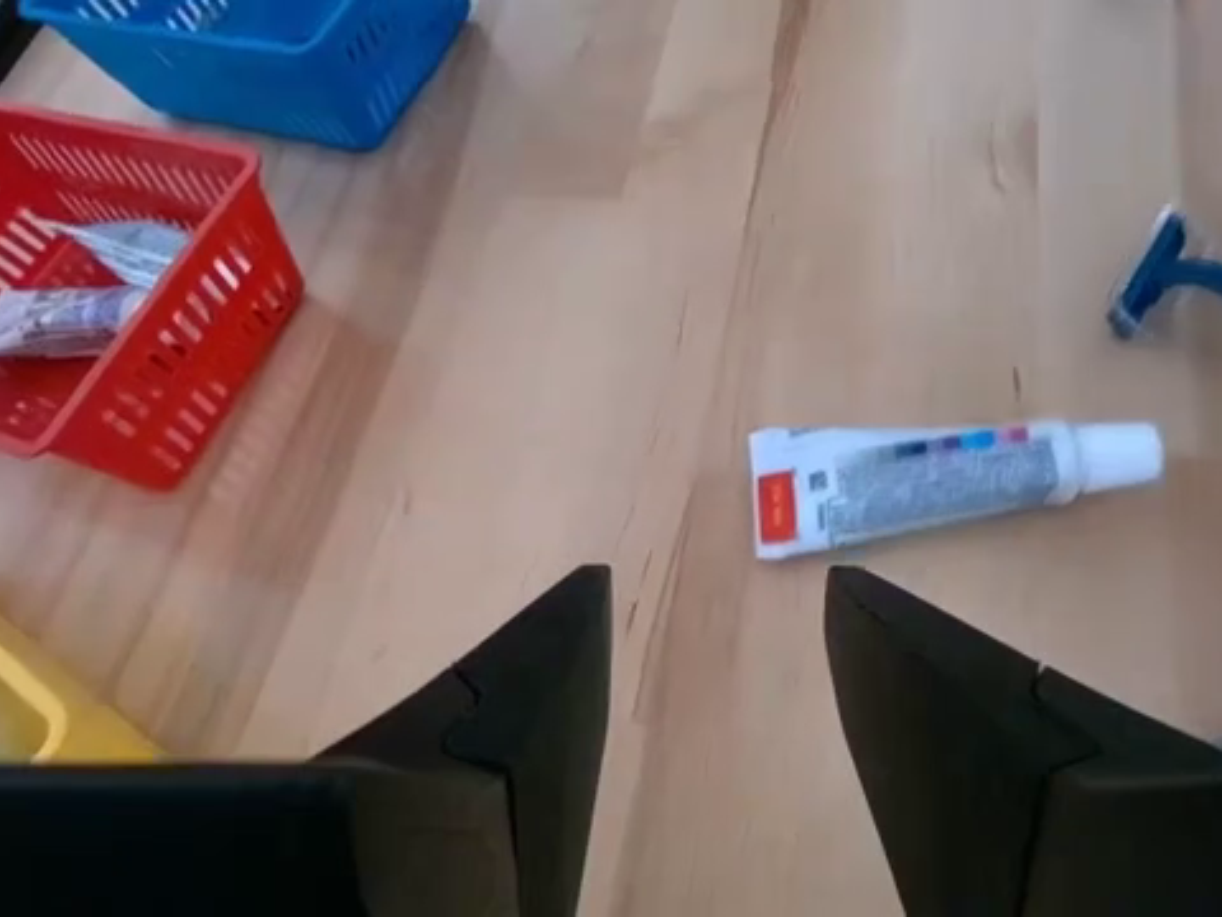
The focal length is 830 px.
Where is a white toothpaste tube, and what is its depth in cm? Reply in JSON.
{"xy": [854, 485], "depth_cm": 21.6}
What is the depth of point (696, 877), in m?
0.19
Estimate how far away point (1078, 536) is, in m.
0.21
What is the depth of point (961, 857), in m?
0.07
